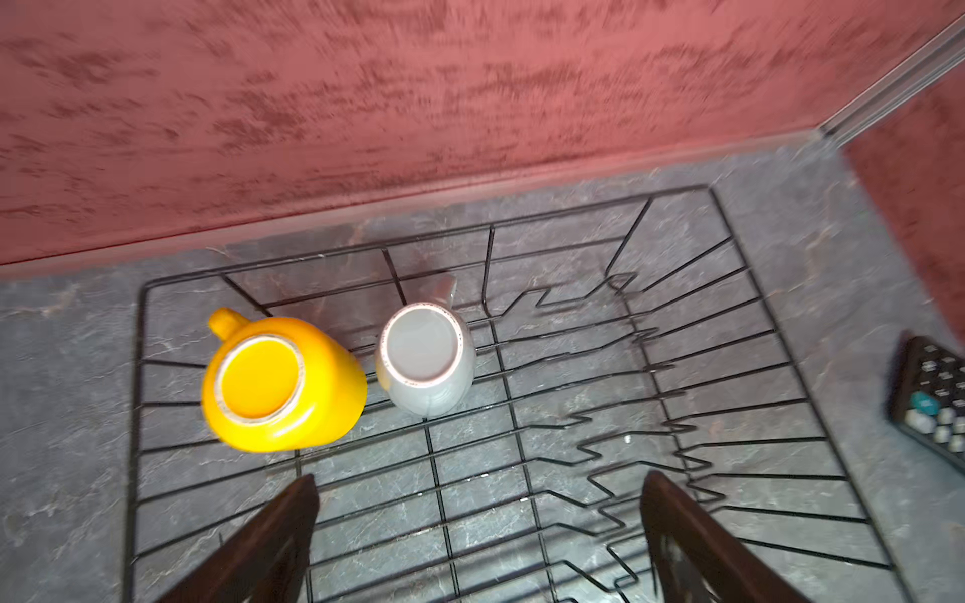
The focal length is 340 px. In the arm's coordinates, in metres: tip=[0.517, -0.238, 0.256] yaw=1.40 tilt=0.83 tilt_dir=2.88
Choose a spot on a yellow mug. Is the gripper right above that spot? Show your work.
Yellow mug: at (281, 383)
Where the gripper would land: (451, 453)
Error right in the picture ≈ -0.108 m
Error up in the picture ≈ 0.043 m
Picture right, in the arm's axes = (cos(yaw), sin(yaw)) = (cos(1.40), sin(1.40)) = (0.170, 0.985)
Picture up, in the arm's axes = (-sin(yaw), cos(yaw)) = (-0.985, 0.170)
Move = error right · picture right + error up · picture up = -0.108 · (0.170, 0.985) + 0.043 · (-0.985, 0.170) = (-0.061, -0.099) m
Target = tip + move = (0.517, -0.238) + (-0.061, -0.099) = (0.456, -0.337) m
Length of the move = √((-0.061)² + (-0.099)²) = 0.116 m
Lined up (within 0.02 m)? 0.116 ≥ 0.02, so no
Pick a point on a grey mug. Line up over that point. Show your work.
Grey mug: at (426, 361)
Where the gripper would land: (451, 453)
Error right in the picture ≈ -0.021 m
Error up in the picture ≈ 0.056 m
Picture right, in the arm's axes = (cos(yaw), sin(yaw)) = (cos(1.40), sin(1.40)) = (0.170, 0.985)
Picture up, in the arm's axes = (-sin(yaw), cos(yaw)) = (-0.985, 0.170)
Move = error right · picture right + error up · picture up = -0.021 · (0.170, 0.985) + 0.056 · (-0.985, 0.170) = (-0.059, -0.011) m
Target = tip + move = (0.517, -0.238) + (-0.059, -0.011) = (0.458, -0.249) m
Length of the move = √((-0.059)² + (-0.011)²) = 0.060 m
Lined up to begin with (within 0.02 m)? 0.060 ≥ 0.02, so no
